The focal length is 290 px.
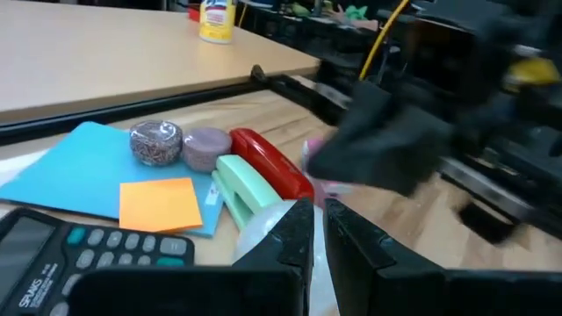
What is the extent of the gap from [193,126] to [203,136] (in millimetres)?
117

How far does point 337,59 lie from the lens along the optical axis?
234 millimetres

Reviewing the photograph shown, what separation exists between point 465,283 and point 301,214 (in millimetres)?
57

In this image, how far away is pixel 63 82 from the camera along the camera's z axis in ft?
1.572

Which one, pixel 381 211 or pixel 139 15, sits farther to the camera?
pixel 139 15

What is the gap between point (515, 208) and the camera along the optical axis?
0.154 metres

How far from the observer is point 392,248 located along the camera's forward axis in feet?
0.215

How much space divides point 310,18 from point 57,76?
1.815 metres

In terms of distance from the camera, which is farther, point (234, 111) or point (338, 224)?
point (234, 111)

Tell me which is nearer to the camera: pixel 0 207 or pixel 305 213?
pixel 305 213

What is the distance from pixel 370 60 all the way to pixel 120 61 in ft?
2.187

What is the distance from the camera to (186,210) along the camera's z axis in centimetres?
29.7

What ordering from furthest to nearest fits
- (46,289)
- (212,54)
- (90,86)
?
1. (212,54)
2. (90,86)
3. (46,289)

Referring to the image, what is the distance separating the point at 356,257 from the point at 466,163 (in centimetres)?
14.4

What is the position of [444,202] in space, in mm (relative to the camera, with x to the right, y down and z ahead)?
(257, 65, 450)

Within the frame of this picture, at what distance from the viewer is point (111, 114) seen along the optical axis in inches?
16.64

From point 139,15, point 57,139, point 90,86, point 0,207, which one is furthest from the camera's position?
point 139,15

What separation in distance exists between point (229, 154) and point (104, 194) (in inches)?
5.64

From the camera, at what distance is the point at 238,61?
31.22 inches

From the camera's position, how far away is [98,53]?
0.629 m

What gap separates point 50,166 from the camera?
1.021ft

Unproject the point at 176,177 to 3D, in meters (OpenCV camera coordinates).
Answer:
(-0.129, 0.020, 0.344)

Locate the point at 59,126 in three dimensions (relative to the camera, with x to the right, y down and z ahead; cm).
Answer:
(-29.7, -4.6, 37.3)
